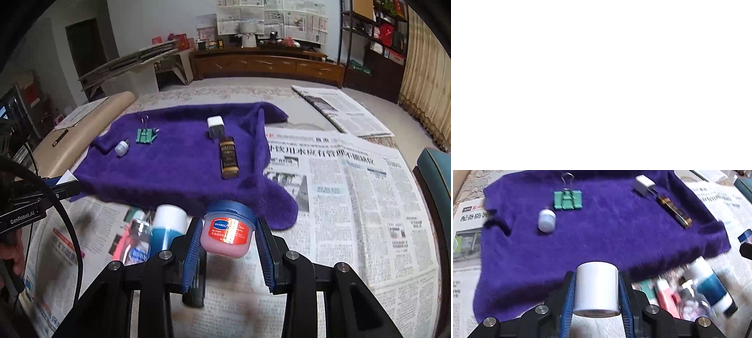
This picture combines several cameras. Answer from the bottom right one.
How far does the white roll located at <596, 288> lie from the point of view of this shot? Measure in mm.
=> 95
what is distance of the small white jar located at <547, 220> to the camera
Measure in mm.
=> 217
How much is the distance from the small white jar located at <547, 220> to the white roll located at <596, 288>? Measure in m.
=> 0.145
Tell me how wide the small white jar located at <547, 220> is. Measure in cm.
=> 2.4
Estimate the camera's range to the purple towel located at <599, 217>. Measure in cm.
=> 25.9
